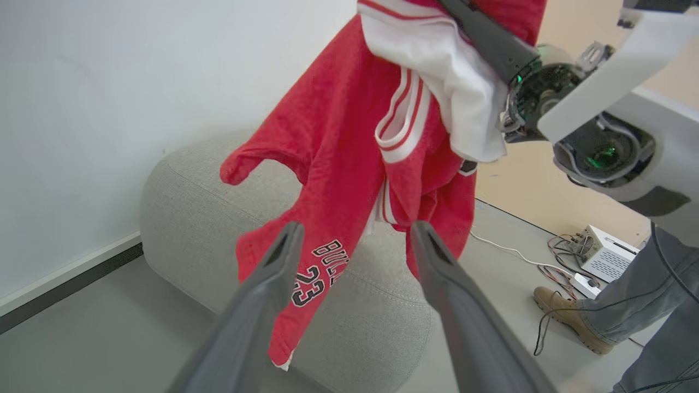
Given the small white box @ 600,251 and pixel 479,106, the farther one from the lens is the small white box @ 600,251.
